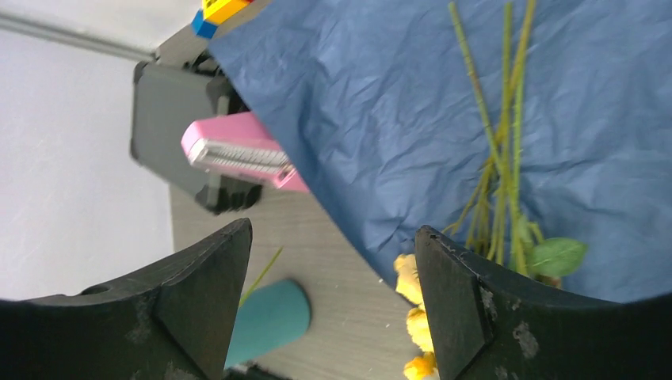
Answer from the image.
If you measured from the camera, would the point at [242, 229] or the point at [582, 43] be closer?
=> the point at [242, 229]
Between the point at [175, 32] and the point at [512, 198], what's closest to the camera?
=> the point at [512, 198]
